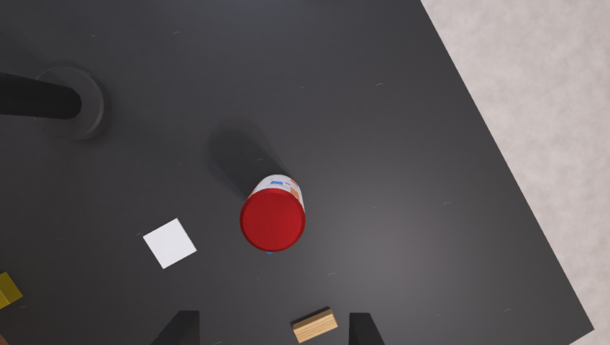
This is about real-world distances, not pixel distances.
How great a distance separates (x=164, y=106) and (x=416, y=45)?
34.6cm

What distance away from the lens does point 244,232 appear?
0.974 ft

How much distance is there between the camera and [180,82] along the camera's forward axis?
39.5cm

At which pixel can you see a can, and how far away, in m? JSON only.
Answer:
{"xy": [273, 214], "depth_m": 0.296}

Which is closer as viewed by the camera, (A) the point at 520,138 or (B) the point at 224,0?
(B) the point at 224,0

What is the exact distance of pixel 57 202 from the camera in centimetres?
40.5

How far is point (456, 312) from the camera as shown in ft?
1.472

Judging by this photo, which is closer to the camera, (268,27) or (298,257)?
(268,27)

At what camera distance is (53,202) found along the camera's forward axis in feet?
1.327

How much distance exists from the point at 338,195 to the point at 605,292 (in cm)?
145.6

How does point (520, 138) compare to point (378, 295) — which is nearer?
point (378, 295)

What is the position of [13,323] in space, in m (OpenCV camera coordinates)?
(-0.409, 0.211, 0.420)

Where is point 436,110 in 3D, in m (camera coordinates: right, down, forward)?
(0.182, -0.086, 0.414)

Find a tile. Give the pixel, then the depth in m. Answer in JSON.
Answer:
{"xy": [170, 243], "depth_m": 0.416}

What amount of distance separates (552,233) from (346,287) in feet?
3.781

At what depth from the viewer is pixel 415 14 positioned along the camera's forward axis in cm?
39.9

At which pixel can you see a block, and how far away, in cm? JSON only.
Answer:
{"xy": [315, 325], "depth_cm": 42.6}

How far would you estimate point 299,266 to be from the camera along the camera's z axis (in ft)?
1.410

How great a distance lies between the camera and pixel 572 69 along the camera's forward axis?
109.1 cm

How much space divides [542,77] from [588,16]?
26.2cm
